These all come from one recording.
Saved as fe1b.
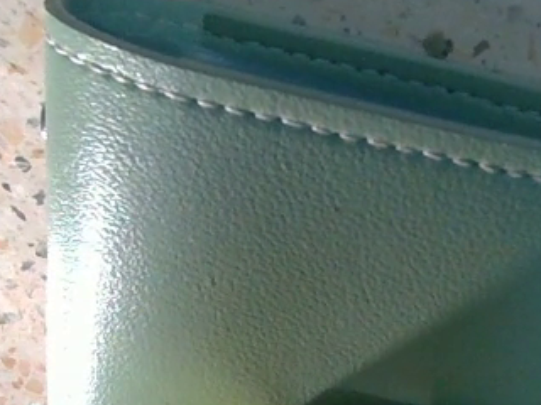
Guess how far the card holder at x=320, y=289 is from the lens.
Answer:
7.8 centimetres
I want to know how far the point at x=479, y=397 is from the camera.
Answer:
8.2 centimetres
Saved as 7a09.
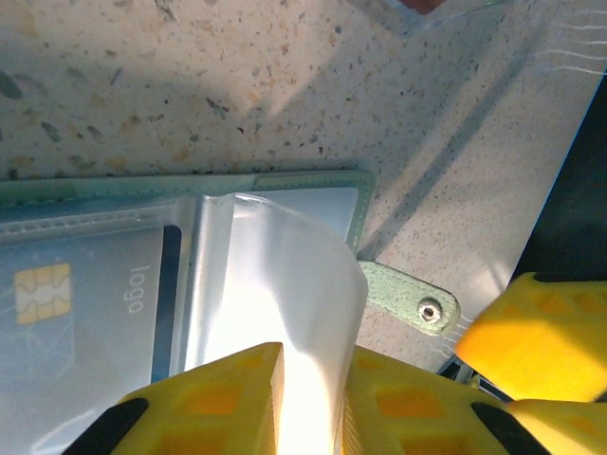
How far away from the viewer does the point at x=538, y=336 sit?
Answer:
11.1 centimetres
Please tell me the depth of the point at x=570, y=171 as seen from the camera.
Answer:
53.7 centimetres
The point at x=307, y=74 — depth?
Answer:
10.4 centimetres
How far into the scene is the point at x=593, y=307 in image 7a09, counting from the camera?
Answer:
11.5 centimetres
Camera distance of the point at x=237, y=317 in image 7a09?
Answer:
11.2 centimetres
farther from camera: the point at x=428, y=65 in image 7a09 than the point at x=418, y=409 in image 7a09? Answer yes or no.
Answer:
yes
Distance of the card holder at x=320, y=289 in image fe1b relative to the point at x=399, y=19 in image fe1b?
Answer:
3.5 centimetres
